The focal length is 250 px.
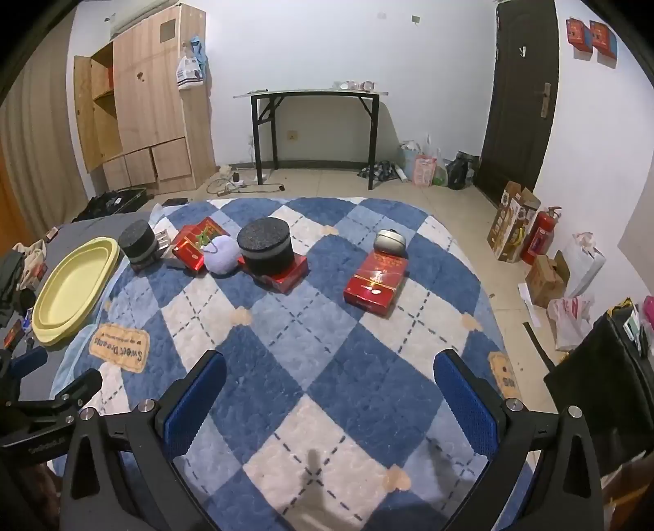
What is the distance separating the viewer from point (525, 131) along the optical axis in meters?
1.073

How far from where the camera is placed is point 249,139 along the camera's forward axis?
1.797 meters

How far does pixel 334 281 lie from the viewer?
35.7 cm

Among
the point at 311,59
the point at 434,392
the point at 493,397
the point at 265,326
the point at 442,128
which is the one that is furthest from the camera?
the point at 442,128

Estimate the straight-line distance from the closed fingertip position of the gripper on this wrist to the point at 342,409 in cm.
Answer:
14.9

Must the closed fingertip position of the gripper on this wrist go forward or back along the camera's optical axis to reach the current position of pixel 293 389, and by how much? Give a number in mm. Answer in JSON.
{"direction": "forward", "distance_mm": 121}

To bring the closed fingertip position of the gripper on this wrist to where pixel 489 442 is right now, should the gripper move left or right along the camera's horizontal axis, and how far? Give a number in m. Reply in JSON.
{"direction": "right", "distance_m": 0.049}

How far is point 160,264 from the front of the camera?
38.5cm

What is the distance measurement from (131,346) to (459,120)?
2.261 metres

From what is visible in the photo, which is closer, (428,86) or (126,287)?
(126,287)

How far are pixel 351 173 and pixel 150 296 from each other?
178.5 centimetres

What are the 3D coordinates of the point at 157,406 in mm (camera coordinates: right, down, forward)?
(-57, 44, 61)

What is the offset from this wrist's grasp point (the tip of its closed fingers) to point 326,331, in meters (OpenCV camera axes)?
(-0.005, 0.034, 0.173)

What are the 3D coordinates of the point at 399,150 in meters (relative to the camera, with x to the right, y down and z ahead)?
(0.536, -0.953, 1.755)

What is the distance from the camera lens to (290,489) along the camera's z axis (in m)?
0.171

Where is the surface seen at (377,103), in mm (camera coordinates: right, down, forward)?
(284, -1007, 1243)

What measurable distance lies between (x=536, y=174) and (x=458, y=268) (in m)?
1.385

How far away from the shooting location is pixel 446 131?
5.375 ft

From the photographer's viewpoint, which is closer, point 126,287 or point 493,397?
point 493,397

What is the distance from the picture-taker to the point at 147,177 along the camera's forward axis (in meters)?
1.550

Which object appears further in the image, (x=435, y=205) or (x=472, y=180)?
(x=472, y=180)

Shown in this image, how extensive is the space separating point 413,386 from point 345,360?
83 millimetres

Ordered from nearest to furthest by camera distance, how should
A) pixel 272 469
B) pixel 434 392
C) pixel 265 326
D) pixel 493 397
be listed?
pixel 493 397, pixel 272 469, pixel 434 392, pixel 265 326

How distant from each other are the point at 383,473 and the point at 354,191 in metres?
1.620

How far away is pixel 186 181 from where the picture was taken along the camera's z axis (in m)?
1.643

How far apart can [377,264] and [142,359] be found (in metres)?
0.356

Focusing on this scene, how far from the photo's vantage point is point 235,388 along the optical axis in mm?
246
